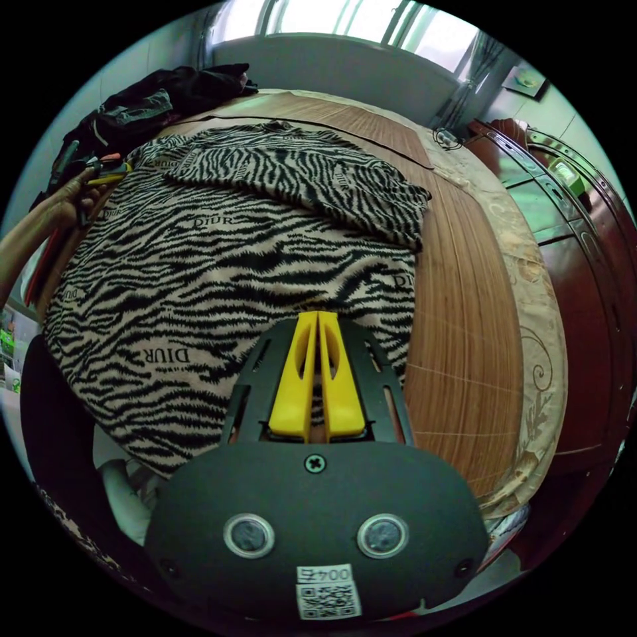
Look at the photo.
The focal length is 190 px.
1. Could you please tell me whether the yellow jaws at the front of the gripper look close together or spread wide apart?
The yellow jaws look close together.
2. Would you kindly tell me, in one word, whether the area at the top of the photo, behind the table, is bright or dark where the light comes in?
Bright
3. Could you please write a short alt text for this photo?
A fisheye view shows a gripper with yellow jaws in front of a zebra-patterned garment laid on a wood-grain surface.
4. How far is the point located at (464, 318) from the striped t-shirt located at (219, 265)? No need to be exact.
About 331 millimeters, straight-line.
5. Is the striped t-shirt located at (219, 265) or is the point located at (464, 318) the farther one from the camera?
The point located at (464, 318), I'd say.
